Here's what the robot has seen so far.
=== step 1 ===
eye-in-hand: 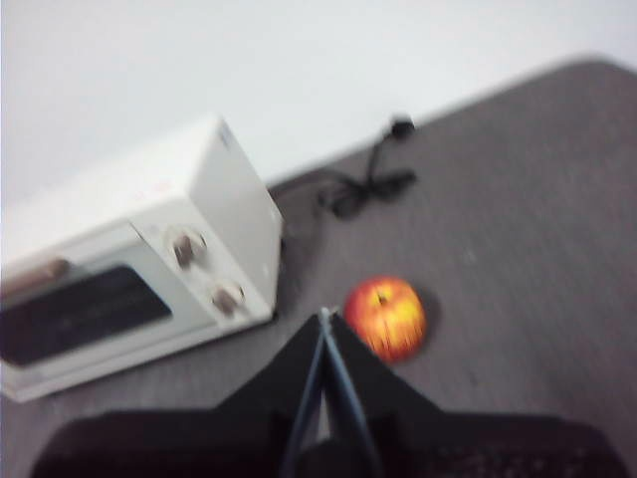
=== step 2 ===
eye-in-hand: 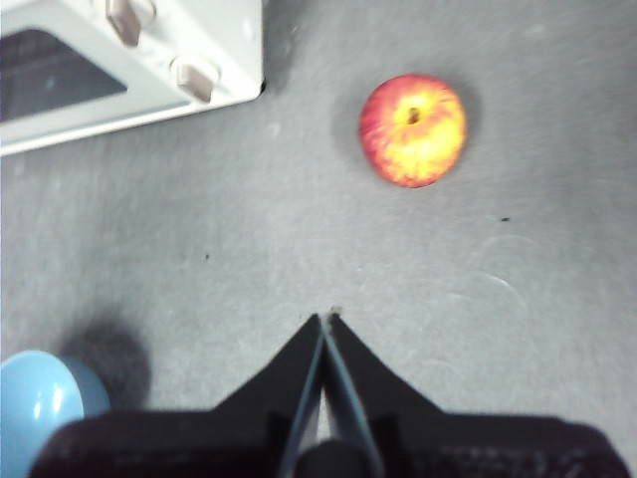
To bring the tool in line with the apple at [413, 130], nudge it right.
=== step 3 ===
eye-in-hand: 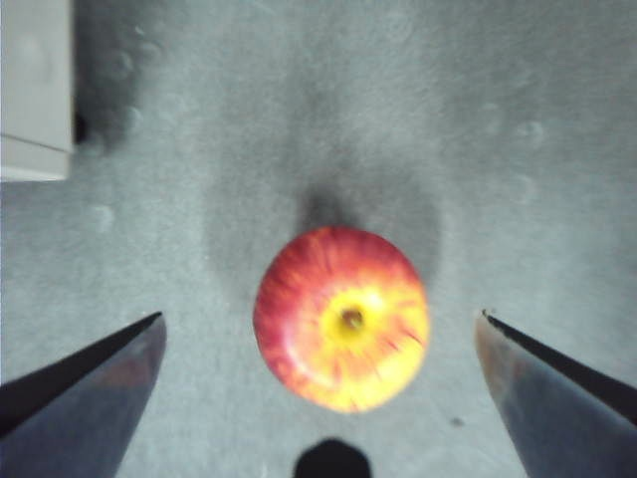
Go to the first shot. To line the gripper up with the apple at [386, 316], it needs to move 2 inches to the right.
